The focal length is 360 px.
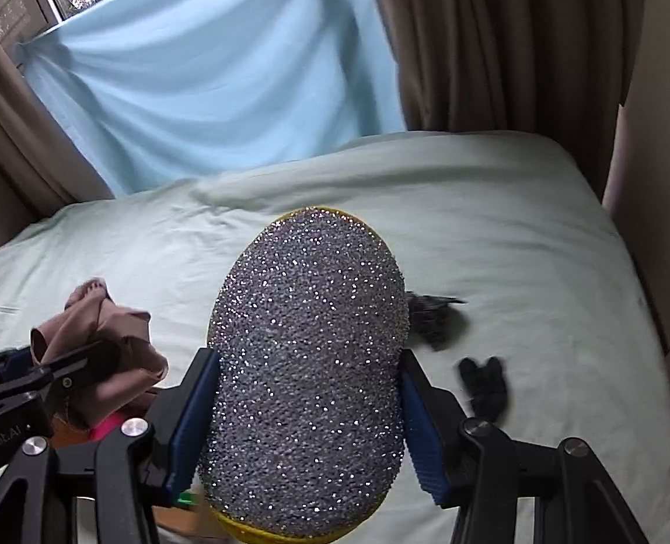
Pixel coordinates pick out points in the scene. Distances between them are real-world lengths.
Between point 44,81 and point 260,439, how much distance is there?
1.50 metres

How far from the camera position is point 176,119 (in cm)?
97.7

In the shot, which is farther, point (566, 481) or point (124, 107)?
point (124, 107)

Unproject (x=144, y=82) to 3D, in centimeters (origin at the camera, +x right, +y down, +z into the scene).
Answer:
(-58.2, -59.3, 88.4)

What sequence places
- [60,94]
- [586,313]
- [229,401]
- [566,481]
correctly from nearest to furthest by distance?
1. [566,481]
2. [229,401]
3. [586,313]
4. [60,94]

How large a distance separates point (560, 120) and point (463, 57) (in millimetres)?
286

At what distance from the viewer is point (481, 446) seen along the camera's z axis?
0.230 feet

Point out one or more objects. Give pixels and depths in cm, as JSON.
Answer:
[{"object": "glittery scrubber", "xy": [307, 369], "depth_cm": 9.9}]

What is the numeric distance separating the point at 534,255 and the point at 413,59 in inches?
18.93

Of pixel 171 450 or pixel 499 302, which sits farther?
pixel 499 302

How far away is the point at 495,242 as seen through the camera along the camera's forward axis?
511 millimetres

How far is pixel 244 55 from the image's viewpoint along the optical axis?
32.34 inches

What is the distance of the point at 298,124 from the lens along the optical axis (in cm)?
96.4

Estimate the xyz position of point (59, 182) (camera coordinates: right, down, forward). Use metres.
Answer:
(-1.011, -0.330, 1.008)

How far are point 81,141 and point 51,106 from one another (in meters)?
0.21

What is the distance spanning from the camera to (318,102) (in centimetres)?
91.5

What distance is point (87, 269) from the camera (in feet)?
2.53

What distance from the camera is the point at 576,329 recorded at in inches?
15.23
